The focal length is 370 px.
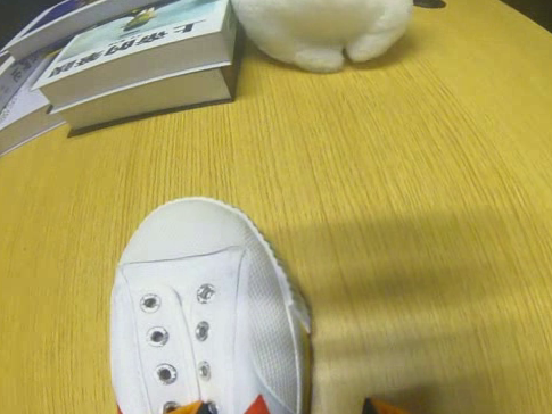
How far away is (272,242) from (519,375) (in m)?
0.16

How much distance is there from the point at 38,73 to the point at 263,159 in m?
0.37

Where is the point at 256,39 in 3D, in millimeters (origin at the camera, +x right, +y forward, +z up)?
(-17, 290, 166)

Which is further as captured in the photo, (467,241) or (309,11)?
(309,11)

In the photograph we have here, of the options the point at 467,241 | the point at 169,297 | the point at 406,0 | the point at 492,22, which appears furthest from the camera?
the point at 492,22

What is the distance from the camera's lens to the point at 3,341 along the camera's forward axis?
0.669ft

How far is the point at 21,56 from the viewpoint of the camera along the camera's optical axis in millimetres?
315

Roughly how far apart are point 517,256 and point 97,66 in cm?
31.8

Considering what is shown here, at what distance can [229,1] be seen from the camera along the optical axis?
0.27 meters

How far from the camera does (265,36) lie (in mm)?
282

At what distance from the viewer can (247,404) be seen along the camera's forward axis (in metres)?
0.11

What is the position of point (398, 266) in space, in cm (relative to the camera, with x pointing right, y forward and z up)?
(6.4, 18.5, -3.4)

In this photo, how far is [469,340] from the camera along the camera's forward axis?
155 mm

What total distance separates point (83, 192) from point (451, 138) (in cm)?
27.0

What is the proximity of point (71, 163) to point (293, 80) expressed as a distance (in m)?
0.20

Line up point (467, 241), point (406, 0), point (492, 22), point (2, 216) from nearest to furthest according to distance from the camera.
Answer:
1. point (467, 241)
2. point (406, 0)
3. point (2, 216)
4. point (492, 22)

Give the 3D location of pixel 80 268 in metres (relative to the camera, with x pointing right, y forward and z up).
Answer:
(-0.132, 0.224, -0.043)

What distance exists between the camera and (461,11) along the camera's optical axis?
1.135 ft

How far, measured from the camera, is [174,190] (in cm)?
24.5

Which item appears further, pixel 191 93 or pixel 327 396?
pixel 191 93

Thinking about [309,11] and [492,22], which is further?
[492,22]

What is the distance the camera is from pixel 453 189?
0.21 m

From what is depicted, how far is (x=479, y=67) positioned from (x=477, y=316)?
0.25m
